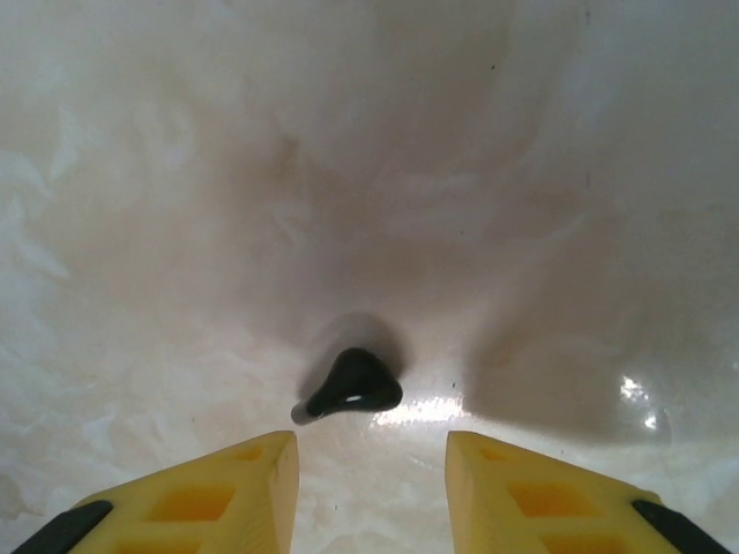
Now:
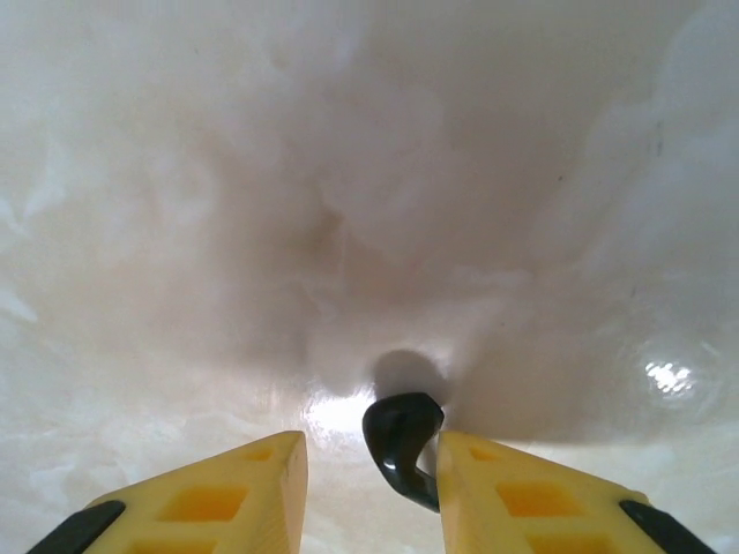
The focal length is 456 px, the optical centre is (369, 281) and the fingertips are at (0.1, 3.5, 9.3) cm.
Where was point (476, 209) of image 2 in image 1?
[418, 113]
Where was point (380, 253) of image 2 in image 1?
[337, 172]
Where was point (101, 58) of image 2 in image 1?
[87, 24]
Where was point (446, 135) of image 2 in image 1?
[380, 42]
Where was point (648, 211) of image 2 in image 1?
[587, 87]
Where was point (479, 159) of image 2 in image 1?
[414, 60]
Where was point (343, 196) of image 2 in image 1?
[297, 120]
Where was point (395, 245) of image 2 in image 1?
[349, 162]
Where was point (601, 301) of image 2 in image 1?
[555, 195]
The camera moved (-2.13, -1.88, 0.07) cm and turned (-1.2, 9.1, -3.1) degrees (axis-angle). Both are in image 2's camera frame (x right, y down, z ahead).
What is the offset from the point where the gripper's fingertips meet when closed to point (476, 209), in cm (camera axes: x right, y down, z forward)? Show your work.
Same point in image 1: (418, 113)
Lens distortion: small
Corrected for the turn = (418, 113) rotated by (1.2, -9.1, 3.1) degrees = (355, 104)
Shift in x = 355 − 476 = -121 px
Pixels from centre = 355 − 369 = -14 px
Depth = (focal length × move right − pixels from centre × move ahead) ÷ shift = (456 × (-2.13) − (-14) × 0.07) ÷ (-121) = (-971.28 − (-0.98)) ÷ (-121) = -970.3 ÷ (-121) = 8.0 cm
Right of the camera = (x − centre x) × depth ÷ focal length = (476 − 369) × 8.0 ÷ 456 = 1.9 cm
Down from the camera = (y − centre y) × depth ÷ focal length = (209 − 281) × 8.0 ÷ 456 = -1.3 cm
Offset = (right, down, depth) − fingertips = (1.9, -1.3, 8.0) − (0.1, 3.5, 9.3) = (1.8, -4.8, -1.3) cm
If I closed now, would that point be between the fingertips? no
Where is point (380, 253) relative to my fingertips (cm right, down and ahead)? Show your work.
Same point in image 1: (337, 172)
Lens distortion: small
Corrected for the turn = (337, 172) rotated by (1.2, -9.1, 3.1) degrees = (269, 156)
Shift in x = 269 − 380 = -111 px
Pixels from centre = 269 − 369 = -100 px
Depth = (focal length × move right − pixels from centre × move ahead) ÷ shift = (456 × (-2.13) − (-100) × 0.07) ÷ (-111) = (-971.28 − (-7)) ÷ (-111) = -964.28 ÷ (-111) = 8.7 cm
Right of the camera = (x − centre x) × depth ÷ focal length = (380 − 369) × 8.7 ÷ 456 = 0.2 cm
Down from the camera = (y − centre y) × depth ÷ focal length = (253 − 281) × 8.7 ÷ 456 = -0.5 cm
Offset = (right, down, depth) − fingertips = (0.2, -0.5, 8.7) − (0.1, 3.5, 9.3) = (0.1, -4.0, -0.6) cm
If I closed now, would that point be between the fingertips? no
